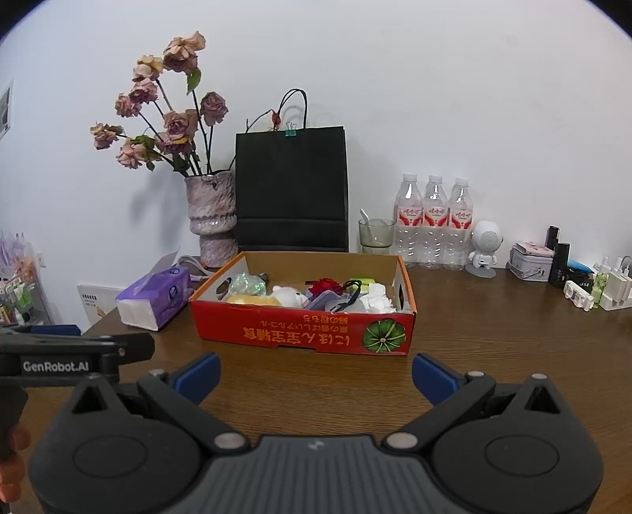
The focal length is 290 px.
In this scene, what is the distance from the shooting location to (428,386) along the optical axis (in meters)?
0.113

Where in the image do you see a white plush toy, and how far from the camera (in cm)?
(290, 295), 48.3 cm

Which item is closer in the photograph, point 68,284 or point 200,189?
point 200,189

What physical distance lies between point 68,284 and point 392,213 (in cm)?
152.4

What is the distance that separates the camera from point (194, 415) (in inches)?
2.49

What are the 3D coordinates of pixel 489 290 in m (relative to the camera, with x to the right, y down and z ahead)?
(0.389, 0.012, 0.585)

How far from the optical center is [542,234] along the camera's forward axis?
0.637 m

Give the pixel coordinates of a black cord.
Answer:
(352,291)

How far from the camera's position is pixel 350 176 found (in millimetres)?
693

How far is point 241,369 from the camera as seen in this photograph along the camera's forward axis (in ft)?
1.283

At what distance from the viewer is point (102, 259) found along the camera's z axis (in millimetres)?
972

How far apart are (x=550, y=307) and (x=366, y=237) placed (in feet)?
1.531

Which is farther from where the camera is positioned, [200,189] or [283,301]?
[200,189]

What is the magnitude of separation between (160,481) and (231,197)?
0.721 meters

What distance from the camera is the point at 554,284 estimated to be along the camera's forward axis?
58.3cm

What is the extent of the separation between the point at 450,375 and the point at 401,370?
0.990 ft

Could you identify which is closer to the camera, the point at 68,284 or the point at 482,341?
the point at 482,341

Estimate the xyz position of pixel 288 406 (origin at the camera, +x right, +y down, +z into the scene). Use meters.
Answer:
(-0.035, 0.145, 0.330)

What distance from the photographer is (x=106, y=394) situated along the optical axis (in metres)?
0.064
